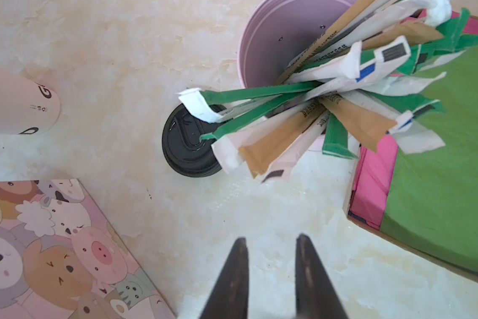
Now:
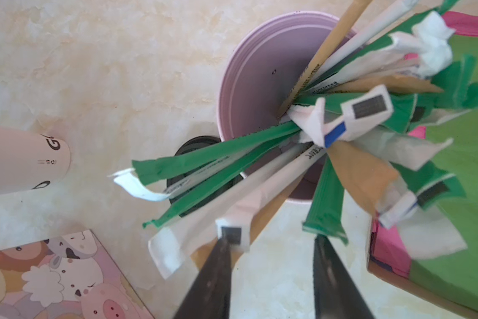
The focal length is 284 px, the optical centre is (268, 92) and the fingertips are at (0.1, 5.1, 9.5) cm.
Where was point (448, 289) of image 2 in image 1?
[412, 239]
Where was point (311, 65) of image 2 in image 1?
[331, 30]
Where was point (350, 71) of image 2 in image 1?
[365, 29]
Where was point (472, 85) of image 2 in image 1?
[463, 35]
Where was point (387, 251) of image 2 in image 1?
[363, 206]
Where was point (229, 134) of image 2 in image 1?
[246, 83]
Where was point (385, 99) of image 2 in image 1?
[405, 46]
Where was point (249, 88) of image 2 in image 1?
[259, 50]
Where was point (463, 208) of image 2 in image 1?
[431, 172]
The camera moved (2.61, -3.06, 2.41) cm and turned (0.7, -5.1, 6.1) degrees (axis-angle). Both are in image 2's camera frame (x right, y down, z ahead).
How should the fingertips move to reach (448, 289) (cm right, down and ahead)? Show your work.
Same point in image 1: (412, 239)
Lens distortion: small
Without the rotation = (412, 239) rotated by (-0.7, 5.1, -6.1) degrees = (463, 233)
Parallax in y = 233 - 289 = -56 px
Pixels from centre = 233 - 92 = 141 px
Depth = (focal length * move down - pixels from centre * move ahead) / parallax = (284 * (-3.06) - 141 * 2.41) / (-56) = (-869.04 - 339.81) / (-56) = -1208.85 / (-56) = 21.6 cm
Right of the camera ≈ 13.7 cm
Down from the camera ≈ 14.0 cm
Offset = (right, down, depth) - fingertips = (13.7, 14.0, 21.6) - (0.1, 5.1, 9.5) = (13.6, 8.9, 12.1) cm
Is that point where the fingertips would close? no
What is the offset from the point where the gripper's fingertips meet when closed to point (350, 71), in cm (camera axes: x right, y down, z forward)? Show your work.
Same point in image 1: (365, 29)
Lens distortion: small
Without the rotation = (365, 29) rotated by (-0.7, 5.1, -6.1) degrees = (386, 19)
Parallax in y = 19 - 71 = -52 px
Pixels from centre = 19 - 92 = -73 px
Depth = (focal length * move down - pixels from centre * move ahead) / parallax = (284 * (-3.06) - (-73) * 2.41) / (-52) = (-869.04 - (-175.93)) / (-52) = -693.11 / (-52) = 13.3 cm
Right of the camera = (x - centre x) * depth / focal length = (350 - 268) * 13.3 / 284 = 3.8 cm
Down from the camera = (y - centre y) * depth / focal length = (71 - 92) * 13.3 / 284 = -1.0 cm
Offset = (right, down, depth) - fingertips = (3.8, -1.0, 13.3) - (0.1, 5.1, 9.5) = (3.7, -6.1, 3.8) cm
Is that point where the fingertips would close? no
